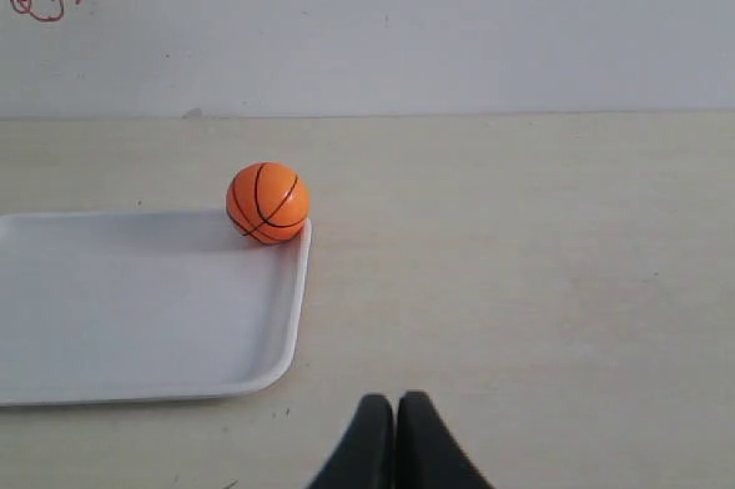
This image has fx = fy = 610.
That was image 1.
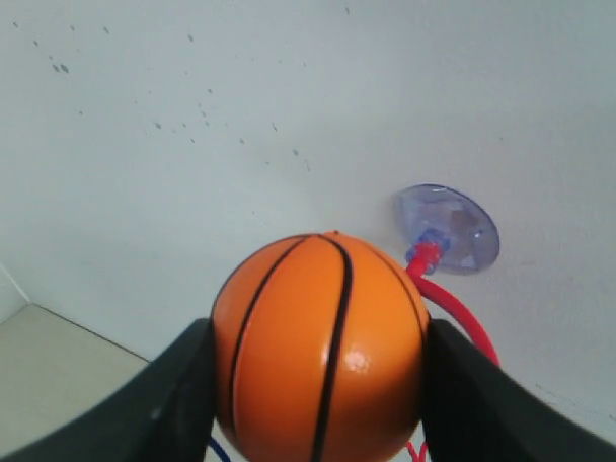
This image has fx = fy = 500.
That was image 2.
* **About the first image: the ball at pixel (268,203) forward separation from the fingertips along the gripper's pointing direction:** 31 cm
